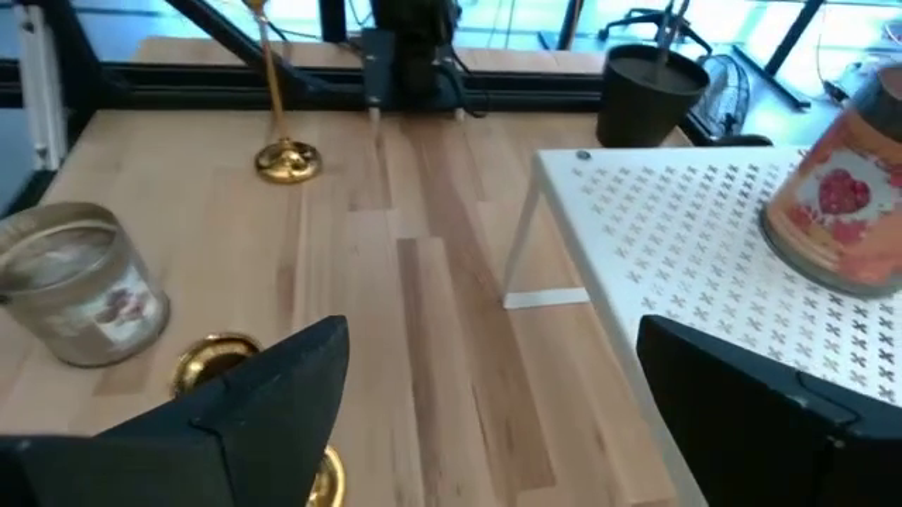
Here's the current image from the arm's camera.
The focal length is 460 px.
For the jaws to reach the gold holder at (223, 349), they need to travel 100 millimeters left, 38 millimeters down and 51 millimeters forward.
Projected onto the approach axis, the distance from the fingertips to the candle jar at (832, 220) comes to 113 millimeters.
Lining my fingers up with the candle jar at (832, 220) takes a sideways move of 167 millimeters right.
